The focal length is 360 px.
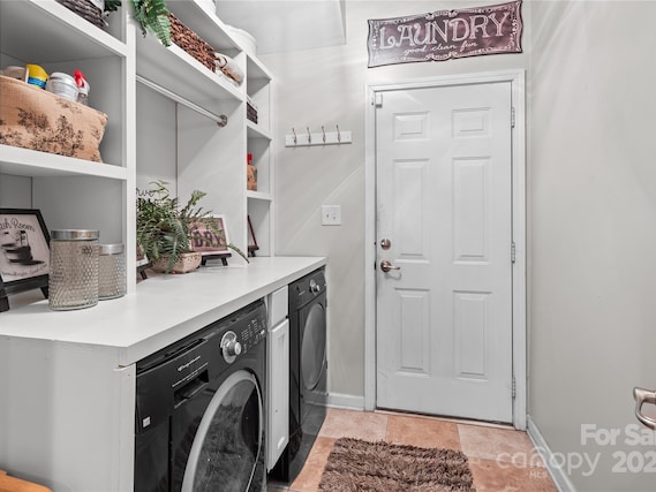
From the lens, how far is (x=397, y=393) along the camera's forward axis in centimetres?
225

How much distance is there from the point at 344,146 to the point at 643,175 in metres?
1.56

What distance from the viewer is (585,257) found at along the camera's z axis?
1.39 meters

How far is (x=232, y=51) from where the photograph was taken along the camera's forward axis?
204cm

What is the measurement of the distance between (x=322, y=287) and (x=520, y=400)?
1.31m

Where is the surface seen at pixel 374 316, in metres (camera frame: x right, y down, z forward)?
(0.29, 0.44, 2.28)

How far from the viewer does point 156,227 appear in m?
1.50

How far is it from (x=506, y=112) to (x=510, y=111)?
0.8 inches

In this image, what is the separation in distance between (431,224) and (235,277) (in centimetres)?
123

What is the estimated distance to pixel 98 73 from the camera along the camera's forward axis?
1211 millimetres

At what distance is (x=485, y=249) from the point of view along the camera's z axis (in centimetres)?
213

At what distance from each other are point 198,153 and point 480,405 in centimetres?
218

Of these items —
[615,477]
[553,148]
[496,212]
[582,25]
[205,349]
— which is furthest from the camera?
[496,212]

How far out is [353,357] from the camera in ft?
7.59

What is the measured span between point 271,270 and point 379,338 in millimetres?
936

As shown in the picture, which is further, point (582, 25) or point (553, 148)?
point (553, 148)

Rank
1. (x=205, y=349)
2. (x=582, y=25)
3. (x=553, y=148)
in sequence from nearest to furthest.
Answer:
1. (x=205, y=349)
2. (x=582, y=25)
3. (x=553, y=148)

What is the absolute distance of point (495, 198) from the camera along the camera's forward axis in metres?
2.10

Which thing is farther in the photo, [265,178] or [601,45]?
[265,178]

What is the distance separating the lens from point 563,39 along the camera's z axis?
1.60 metres

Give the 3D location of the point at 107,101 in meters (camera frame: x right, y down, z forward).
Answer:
(-0.73, -0.48, 1.22)

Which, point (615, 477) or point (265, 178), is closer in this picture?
point (615, 477)

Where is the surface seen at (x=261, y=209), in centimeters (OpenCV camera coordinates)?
(-44, -24, 242)
